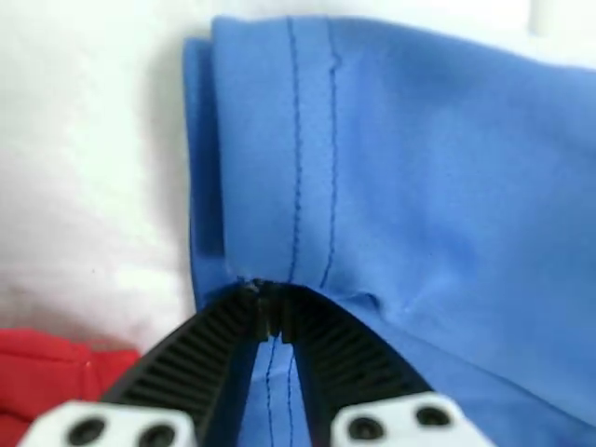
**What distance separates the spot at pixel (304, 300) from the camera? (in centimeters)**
11.4 cm

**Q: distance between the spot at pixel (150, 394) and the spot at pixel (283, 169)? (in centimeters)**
5.6 cm

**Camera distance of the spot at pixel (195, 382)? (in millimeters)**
84 mm

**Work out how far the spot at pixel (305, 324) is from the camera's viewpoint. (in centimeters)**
10.4 cm

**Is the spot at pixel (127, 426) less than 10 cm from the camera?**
Yes

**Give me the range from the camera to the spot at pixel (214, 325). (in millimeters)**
102 mm

